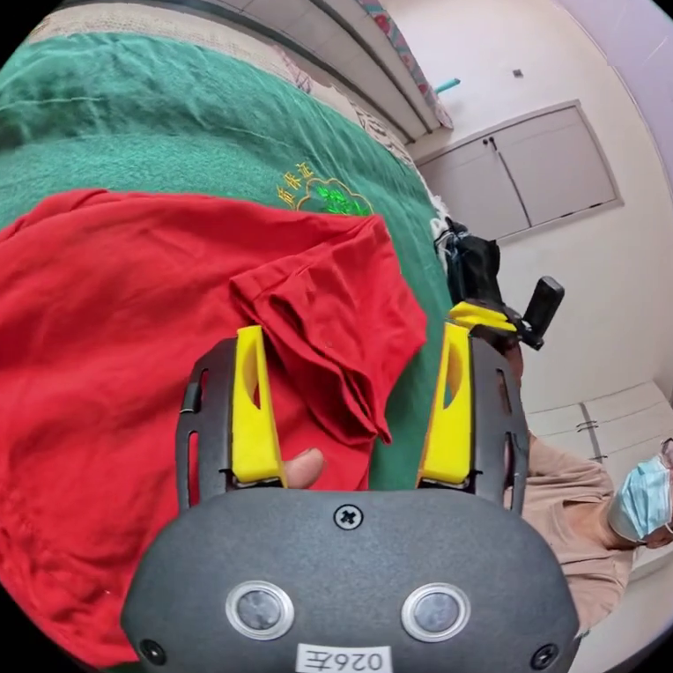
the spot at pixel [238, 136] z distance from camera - 28.2 cm
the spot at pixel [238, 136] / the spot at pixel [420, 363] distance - 56.2 cm
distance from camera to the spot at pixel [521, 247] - 244.3 cm
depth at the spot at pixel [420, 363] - 54.7 cm
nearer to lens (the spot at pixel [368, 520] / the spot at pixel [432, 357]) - the spot at pixel [368, 520]
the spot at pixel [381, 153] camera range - 71.3 cm
